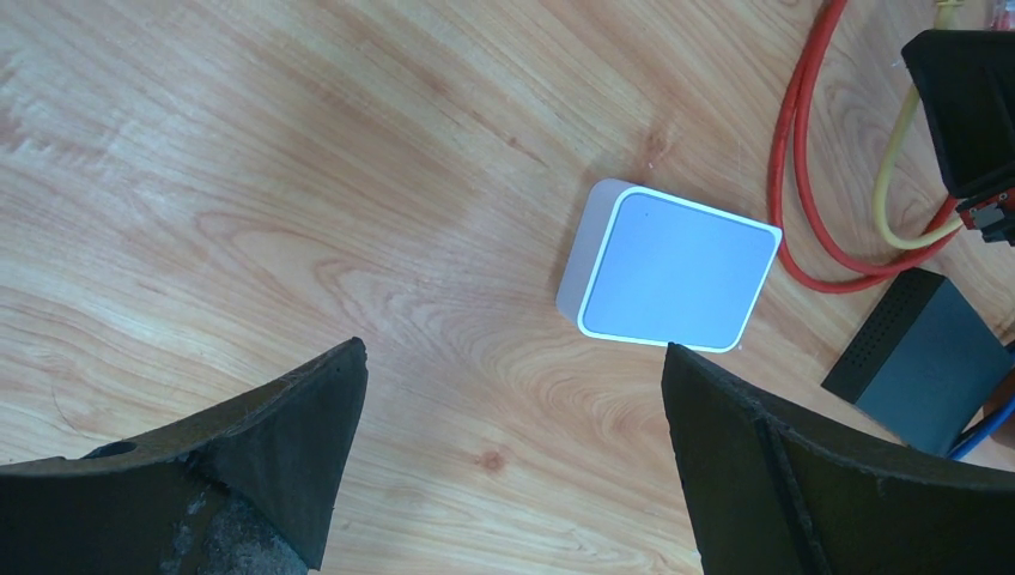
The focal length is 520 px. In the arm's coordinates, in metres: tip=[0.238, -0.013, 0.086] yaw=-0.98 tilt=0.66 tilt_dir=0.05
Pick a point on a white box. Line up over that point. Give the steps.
White box: pixel (670, 271)
Spot straight below the gripper: (441, 274)
Gap right in the picture ≈ 0.102 m
Gap up in the picture ≈ -0.003 m
Picture right, in the arm's axes = (cos(yaw), sin(yaw)) = (cos(-0.98), sin(-0.98)) = (0.557, -0.830)
Picture up, in the arm's axes = (-sin(yaw), cos(yaw)) = (0.830, 0.557)
Move = gap right × picture right + gap up × picture up = 0.102 × (0.557, -0.830) + (-0.003) × (0.830, 0.557) = (0.054, -0.086) m
Target = tip + move = (0.238, -0.013) + (0.054, -0.086) = (0.292, -0.099) m
Length of the move = √(0.054² + (-0.086)²) = 0.102 m
Lined up already (within 0.02 m)? 0.102 ≥ 0.02, so no
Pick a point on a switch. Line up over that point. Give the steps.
Switch: pixel (923, 359)
Spot straight below the gripper: (441, 274)
Gap right in the picture ≈ 0.323 m
Gap up in the picture ≈ -0.086 m
Picture right, in the arm's axes = (cos(yaw), sin(yaw)) = (cos(-0.98), sin(-0.98)) = (0.557, -0.830)
Picture up, in the arm's axes = (-sin(yaw), cos(yaw)) = (0.830, 0.557)
Move = gap right × picture right + gap up × picture up = 0.323 × (0.557, -0.830) + (-0.086) × (0.830, 0.557) = (0.109, -0.316) m
Target = tip + move = (0.238, -0.013) + (0.109, -0.316) = (0.347, -0.329) m
Length of the move = √(0.109² + (-0.316)²) = 0.334 m
Lined up already (within 0.02 m)? 0.334 ≥ 0.02, so no
